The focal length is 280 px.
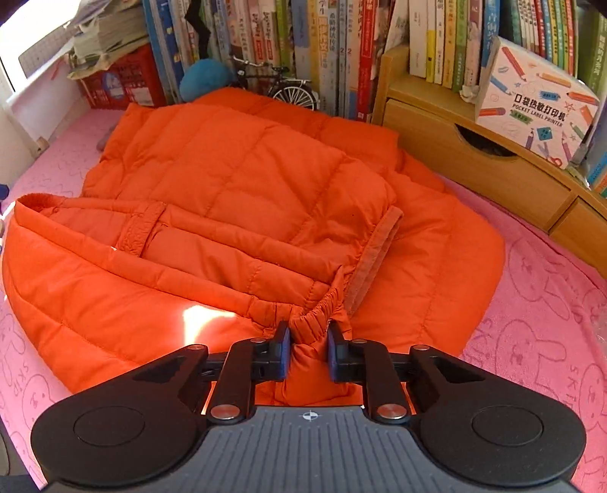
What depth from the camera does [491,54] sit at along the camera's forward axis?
0.598ft

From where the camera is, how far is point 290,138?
20.3 cm

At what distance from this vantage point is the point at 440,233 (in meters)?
0.19

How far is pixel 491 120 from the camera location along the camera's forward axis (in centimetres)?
21.0

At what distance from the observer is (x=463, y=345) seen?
0.571 feet

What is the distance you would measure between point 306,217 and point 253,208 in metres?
0.04

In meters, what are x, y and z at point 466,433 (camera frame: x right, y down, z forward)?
(0.033, 0.036, 0.045)

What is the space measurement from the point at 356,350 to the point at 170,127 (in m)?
0.26

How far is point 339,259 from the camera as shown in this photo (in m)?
0.17

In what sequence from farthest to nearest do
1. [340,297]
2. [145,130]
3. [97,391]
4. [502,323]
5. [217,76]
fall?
1. [217,76]
2. [145,130]
3. [502,323]
4. [340,297]
5. [97,391]

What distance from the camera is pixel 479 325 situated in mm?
218

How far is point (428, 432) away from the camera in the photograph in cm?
4.8

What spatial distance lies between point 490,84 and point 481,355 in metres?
0.24

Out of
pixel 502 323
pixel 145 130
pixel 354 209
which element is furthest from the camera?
pixel 145 130

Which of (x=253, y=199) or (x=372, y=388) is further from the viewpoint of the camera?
(x=253, y=199)

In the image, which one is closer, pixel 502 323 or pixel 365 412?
pixel 365 412

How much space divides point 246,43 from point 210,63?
0.06 metres

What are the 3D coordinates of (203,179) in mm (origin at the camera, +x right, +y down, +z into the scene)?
(-82, -62, 201)

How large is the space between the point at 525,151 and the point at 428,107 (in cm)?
11.2

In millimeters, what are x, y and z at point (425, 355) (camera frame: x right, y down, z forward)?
(38, 31, 84)

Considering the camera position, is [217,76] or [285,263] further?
[217,76]

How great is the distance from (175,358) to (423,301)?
147 millimetres

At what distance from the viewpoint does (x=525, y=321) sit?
0.706 ft
